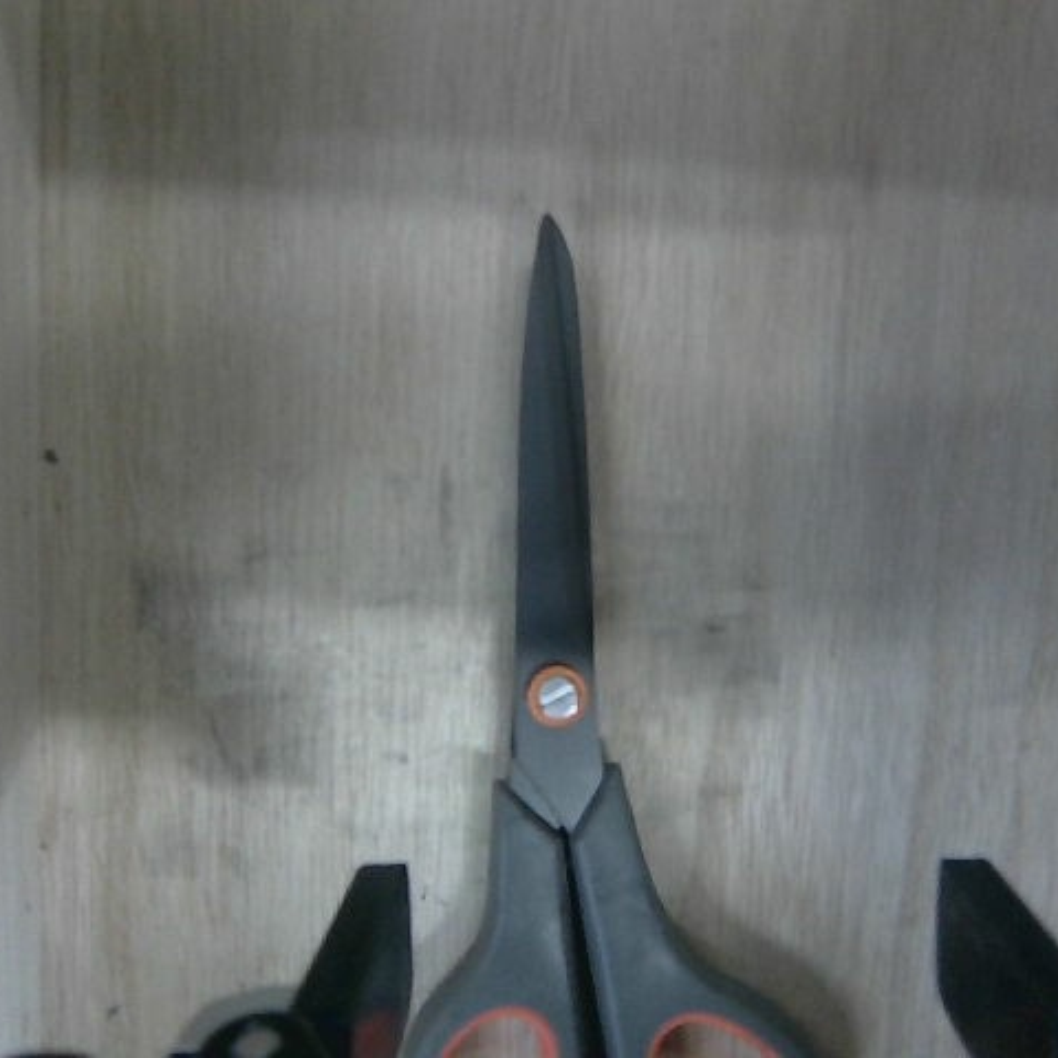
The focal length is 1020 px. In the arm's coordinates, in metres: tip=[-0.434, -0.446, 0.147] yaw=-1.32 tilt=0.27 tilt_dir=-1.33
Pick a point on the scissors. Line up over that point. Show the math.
Scissors: pixel (576, 957)
Going straight down, the gripper lands at: (626, 841)
Gap right in the picture ≈ -0.009 m
Gap up in the picture ≈ -0.022 m
Picture right, in the arm's axes = (cos(yaw), sin(yaw)) = (cos(-1.32), sin(-1.32)) = (0.248, -0.969)
Picture up, in the arm's axes = (-sin(yaw), cos(yaw)) = (0.969, 0.248)
Move = gap right · picture right + gap up · picture up = -0.009 · (0.248, -0.969) + (-0.022) · (0.969, 0.248) = (-0.024, 0.003) m
Target = tip + move = (-0.434, -0.446) + (-0.024, 0.003) = (-0.458, -0.443) m
Length of the move = √((-0.024)² + 0.003²) = 0.024 m
Lined up to begin with (within 0.02 m)? 0.024 ≥ 0.02, so no
